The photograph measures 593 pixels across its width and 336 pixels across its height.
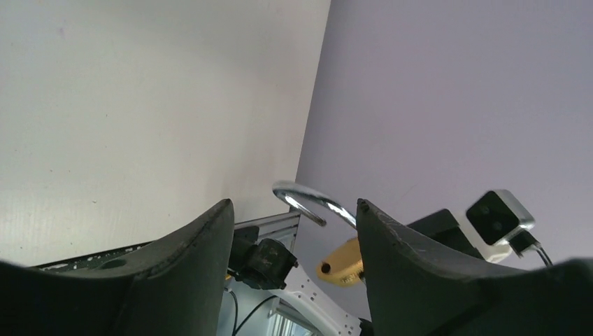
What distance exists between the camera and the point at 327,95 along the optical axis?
85.4 centimetres

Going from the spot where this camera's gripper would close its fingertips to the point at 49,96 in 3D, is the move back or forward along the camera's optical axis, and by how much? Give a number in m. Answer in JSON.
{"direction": "forward", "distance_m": 0.164}

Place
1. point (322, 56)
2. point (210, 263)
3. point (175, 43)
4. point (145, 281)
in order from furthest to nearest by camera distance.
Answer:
point (322, 56)
point (175, 43)
point (210, 263)
point (145, 281)

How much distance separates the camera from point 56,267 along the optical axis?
13.90 inches

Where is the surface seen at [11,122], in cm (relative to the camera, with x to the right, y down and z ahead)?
(-28.1, -4.5, 29.2)

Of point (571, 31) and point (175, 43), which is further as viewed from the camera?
point (571, 31)

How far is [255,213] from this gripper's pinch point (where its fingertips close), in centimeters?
56.3

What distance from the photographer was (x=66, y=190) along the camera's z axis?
0.346 m

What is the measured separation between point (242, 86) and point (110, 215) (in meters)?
0.310

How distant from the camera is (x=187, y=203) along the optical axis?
20.12 inches

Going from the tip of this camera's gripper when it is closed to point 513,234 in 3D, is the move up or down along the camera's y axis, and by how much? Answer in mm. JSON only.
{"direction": "down", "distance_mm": 42}

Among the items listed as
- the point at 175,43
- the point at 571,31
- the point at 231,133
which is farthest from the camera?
the point at 571,31

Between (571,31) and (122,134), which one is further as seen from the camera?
(571,31)

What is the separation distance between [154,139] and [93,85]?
0.105 m

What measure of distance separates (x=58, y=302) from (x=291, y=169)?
759mm

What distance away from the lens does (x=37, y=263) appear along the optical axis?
337 millimetres

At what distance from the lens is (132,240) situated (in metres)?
0.435

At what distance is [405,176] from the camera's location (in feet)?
2.483

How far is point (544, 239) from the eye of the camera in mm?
628

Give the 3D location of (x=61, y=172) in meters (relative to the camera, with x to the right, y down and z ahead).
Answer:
(-0.269, 0.004, 0.338)

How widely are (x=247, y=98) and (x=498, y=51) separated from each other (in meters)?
0.566

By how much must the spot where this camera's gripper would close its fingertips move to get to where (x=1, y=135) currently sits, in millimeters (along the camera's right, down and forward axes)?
(-285, -50, 139)

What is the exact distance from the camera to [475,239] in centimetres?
29.3

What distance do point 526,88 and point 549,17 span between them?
0.149 meters

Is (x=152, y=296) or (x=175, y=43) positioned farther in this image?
(x=175, y=43)

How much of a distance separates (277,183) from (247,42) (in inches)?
12.22

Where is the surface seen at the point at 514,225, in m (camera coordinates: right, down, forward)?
(0.194, 0.051, 0.266)
